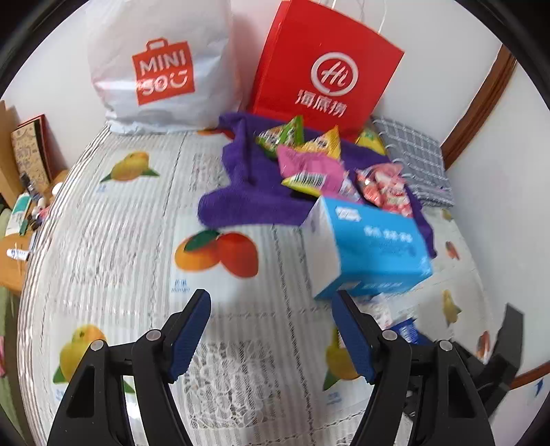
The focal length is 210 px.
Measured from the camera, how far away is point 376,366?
0.198 ft

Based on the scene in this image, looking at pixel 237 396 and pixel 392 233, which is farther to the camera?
pixel 392 233

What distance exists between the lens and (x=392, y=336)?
0.230 ft

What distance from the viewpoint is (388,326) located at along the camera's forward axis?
19.6 cm

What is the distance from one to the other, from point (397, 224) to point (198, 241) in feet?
0.732

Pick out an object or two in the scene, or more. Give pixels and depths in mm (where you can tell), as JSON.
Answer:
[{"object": "tissue pack", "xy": [371, 247], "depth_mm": 183}, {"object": "folded grey checked cloth", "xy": [416, 161], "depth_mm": 444}, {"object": "white plastic shopping bag", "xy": [161, 69]}, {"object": "red paper bag", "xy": [327, 69], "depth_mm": 255}]

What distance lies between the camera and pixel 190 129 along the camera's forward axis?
0.304 metres

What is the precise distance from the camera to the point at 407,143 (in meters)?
0.437

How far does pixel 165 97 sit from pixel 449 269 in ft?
1.918

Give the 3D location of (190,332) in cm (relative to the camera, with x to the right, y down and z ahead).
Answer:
(-3.6, 4.3, 8.4)

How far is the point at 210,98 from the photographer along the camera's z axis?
0.258 metres

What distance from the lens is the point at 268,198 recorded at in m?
0.210

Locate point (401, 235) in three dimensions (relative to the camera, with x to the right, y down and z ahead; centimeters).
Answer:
(14.8, -0.3, 20.8)

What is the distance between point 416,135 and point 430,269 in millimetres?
474

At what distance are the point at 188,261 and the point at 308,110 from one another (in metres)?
0.323

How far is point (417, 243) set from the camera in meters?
0.212

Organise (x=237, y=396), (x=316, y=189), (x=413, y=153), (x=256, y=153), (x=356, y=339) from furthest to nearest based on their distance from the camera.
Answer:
(x=413, y=153)
(x=256, y=153)
(x=316, y=189)
(x=237, y=396)
(x=356, y=339)
